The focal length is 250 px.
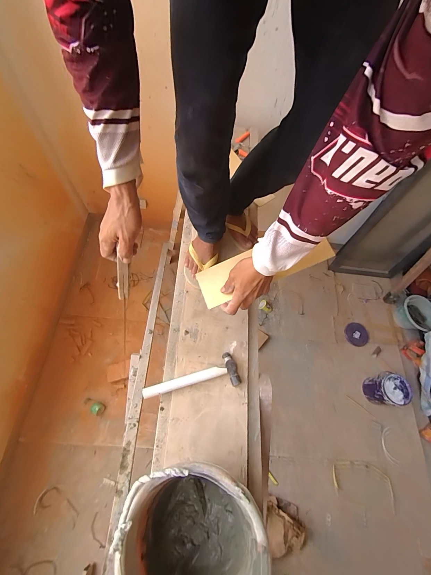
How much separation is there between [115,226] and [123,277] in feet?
0.372

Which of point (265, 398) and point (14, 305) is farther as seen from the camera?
point (14, 305)

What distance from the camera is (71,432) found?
54.84 inches

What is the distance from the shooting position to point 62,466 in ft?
4.359

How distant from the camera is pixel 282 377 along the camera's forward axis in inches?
66.97

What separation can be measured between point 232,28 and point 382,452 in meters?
2.093

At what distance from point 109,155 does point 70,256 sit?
1.578 m

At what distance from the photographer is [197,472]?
1.481 ft

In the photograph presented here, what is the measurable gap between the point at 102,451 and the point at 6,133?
165.5cm

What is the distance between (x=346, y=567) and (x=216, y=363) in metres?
1.522

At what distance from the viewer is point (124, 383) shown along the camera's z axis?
1.543 m

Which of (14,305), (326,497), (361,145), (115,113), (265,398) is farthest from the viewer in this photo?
(326,497)

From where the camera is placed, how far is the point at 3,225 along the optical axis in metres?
1.131

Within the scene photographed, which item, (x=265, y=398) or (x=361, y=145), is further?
(x=265, y=398)

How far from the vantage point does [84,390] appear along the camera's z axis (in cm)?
148.4

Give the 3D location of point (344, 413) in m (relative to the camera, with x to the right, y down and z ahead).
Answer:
(0.866, 0.840, 1.645)

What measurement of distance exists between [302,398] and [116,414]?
120.6 centimetres

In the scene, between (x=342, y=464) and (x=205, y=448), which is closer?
(x=205, y=448)

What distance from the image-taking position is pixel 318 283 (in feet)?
6.600

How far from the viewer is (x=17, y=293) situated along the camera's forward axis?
1269 mm

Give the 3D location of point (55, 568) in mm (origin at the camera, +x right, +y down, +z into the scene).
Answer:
(-753, 1323, 1155)

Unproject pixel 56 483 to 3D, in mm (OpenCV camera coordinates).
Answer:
(-845, 1038, 1301)

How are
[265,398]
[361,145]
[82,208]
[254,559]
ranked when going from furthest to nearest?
[82,208] > [265,398] > [254,559] > [361,145]
